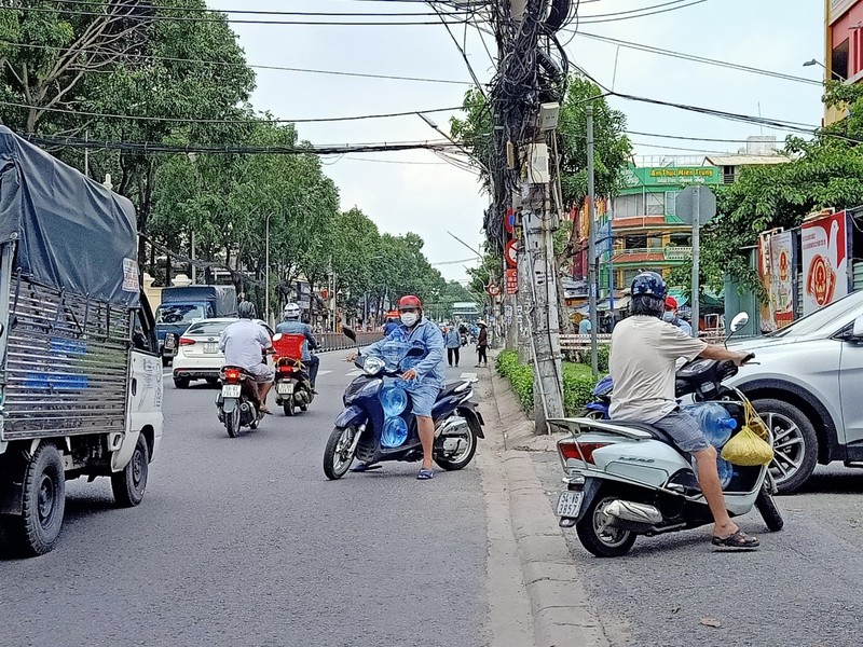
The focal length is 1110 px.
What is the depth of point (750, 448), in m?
6.734
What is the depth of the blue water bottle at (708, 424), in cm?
688.3
